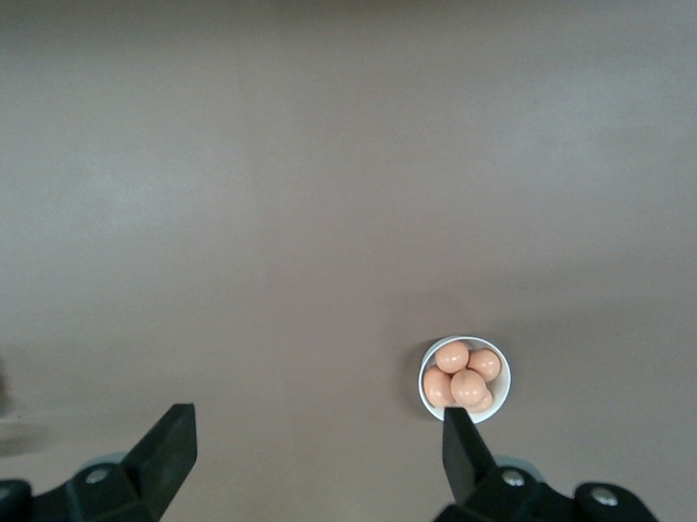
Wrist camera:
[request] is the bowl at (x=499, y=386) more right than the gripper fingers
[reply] Yes.
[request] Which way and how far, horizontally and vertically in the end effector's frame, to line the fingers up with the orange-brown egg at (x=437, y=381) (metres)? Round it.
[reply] Right 0.12 metres, then down 0.13 metres.
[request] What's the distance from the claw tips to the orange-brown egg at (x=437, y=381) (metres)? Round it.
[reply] 0.40 metres.
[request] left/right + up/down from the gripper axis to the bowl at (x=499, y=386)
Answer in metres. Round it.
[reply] Right 0.20 metres, then down 0.14 metres.
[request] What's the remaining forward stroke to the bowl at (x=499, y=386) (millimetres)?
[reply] 356 millimetres.
